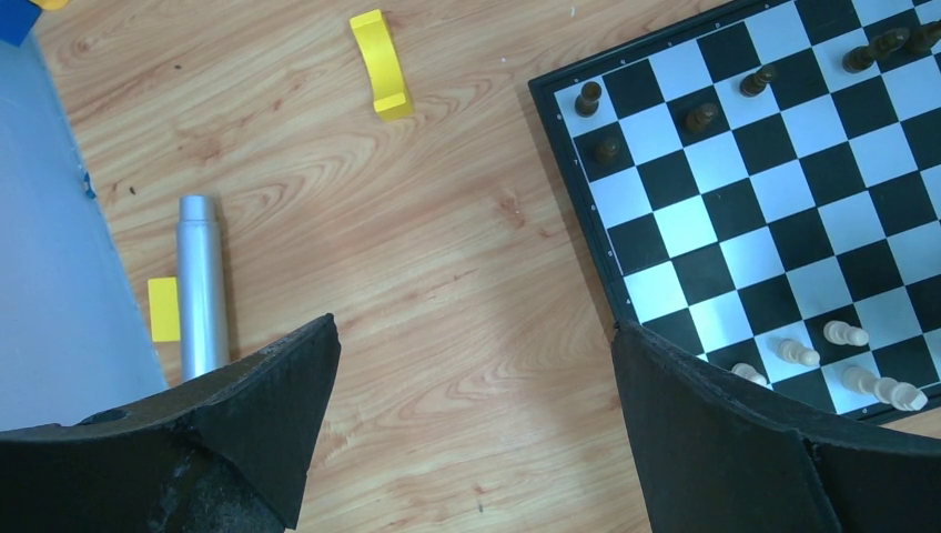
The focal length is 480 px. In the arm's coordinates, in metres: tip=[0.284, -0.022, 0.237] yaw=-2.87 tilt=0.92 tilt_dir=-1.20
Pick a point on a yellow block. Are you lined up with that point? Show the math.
Yellow block: pixel (161, 285)
Where the gripper would land if it went straight down: (510, 301)
Gap right in the image ≈ -0.274 m
Gap up in the image ≈ 0.009 m
Image right, in the arm's axes = (cos(yaw), sin(yaw)) = (cos(-2.87), sin(-2.87)) = (-0.963, -0.268)
Image up, in the arm's axes = (-sin(yaw), cos(yaw)) = (0.268, -0.963)
Move = gap right × image right + gap up × image up = -0.274 × (-0.963, -0.268) + 0.009 × (0.268, -0.963) = (0.266, 0.065) m
New position = tip + move = (0.284, -0.022) + (0.266, 0.065) = (0.550, 0.043) m
Distance to move = √(0.266² + 0.065²) = 0.274 m
Lined up (within 0.02 m)? 0.274 ≥ 0.02, so no
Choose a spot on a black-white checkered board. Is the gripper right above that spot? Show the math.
Black-white checkered board: pixel (762, 227)
Where the gripper would land if it went straight down: (510, 301)
Gap right in the image ≈ 0.179 m
Gap up in the image ≈ 0.057 m
Image right, in the arm's axes = (cos(yaw), sin(yaw)) = (cos(-2.87), sin(-2.87)) = (-0.963, -0.268)
Image up, in the arm's axes = (-sin(yaw), cos(yaw)) = (0.268, -0.963)
Move = gap right × image right + gap up × image up = 0.179 × (-0.963, -0.268) + 0.057 × (0.268, -0.963) = (-0.157, -0.103) m
New position = tip + move = (0.284, -0.022) + (-0.157, -0.103) = (0.127, -0.125) m
Distance to move = √((-0.157)² + (-0.103)²) = 0.188 m
Lined up (within 0.02 m)? 0.188 ≥ 0.02, so no
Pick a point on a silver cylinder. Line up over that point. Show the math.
Silver cylinder: pixel (204, 328)
Where the gripper would land if it went straight down: (510, 301)
Gap right in the image ≈ -0.233 m
Gap up in the image ≈ -0.023 m
Image right, in the arm's axes = (cos(yaw), sin(yaw)) = (cos(-2.87), sin(-2.87)) = (-0.963, -0.268)
Image up, in the arm's axes = (-sin(yaw), cos(yaw)) = (0.268, -0.963)
Move = gap right × image right + gap up × image up = -0.233 × (-0.963, -0.268) + (-0.023) × (0.268, -0.963) = (0.218, 0.085) m
New position = tip + move = (0.284, -0.022) + (0.218, 0.085) = (0.502, 0.063) m
Distance to move = √(0.218² + 0.085²) = 0.234 m
Lined up before moving (within 0.02 m)? 0.234 ≥ 0.02, so no
